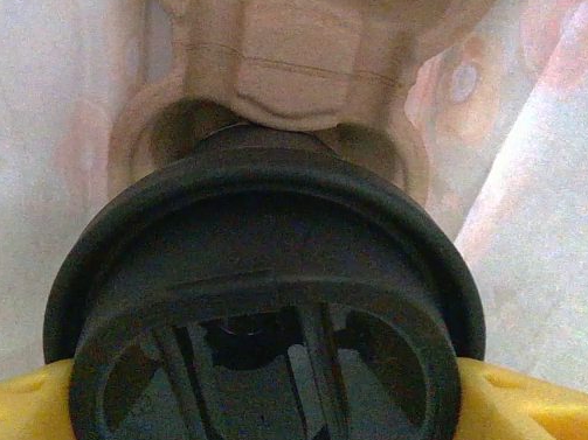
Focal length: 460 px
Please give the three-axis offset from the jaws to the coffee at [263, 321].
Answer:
0.1 centimeters left, 2.2 centimeters up and 0.7 centimeters back.
